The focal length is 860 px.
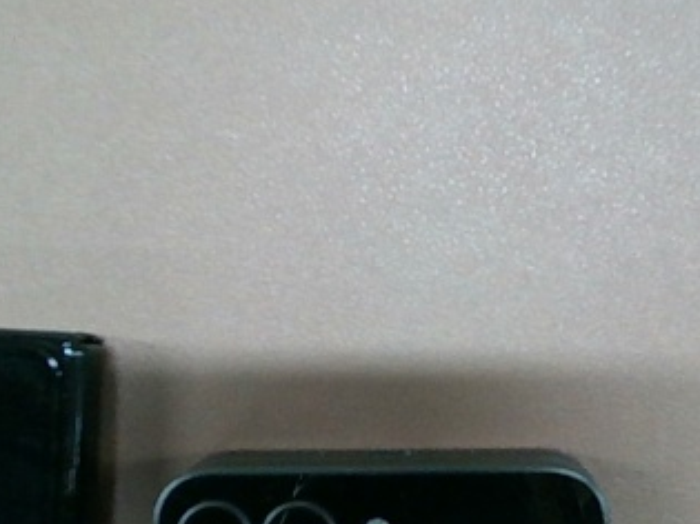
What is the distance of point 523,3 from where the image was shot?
14.6 cm

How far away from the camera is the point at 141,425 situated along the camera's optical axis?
15.0 centimetres

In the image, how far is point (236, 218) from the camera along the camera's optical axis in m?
0.149

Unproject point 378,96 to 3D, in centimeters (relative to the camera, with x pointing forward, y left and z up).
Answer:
(14.8, -0.5, 2.8)

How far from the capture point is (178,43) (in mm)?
151

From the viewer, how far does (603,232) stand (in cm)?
14.3

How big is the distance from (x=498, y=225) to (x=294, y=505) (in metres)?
0.057

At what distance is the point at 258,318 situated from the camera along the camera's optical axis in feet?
0.487

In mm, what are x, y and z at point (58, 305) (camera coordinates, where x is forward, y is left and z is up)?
(152, 49, -8)

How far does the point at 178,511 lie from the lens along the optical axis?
13.1 centimetres

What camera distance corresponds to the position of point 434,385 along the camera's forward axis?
14.5 cm

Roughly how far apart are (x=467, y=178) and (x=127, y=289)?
0.199 feet

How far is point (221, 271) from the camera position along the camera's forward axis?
0.490 ft

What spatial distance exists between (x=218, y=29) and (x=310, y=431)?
0.229ft

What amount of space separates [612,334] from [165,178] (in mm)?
80

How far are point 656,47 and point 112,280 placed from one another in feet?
0.329

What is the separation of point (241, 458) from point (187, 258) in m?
0.035

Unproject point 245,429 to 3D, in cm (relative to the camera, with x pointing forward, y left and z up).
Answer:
(14.8, 1.8, -2.9)
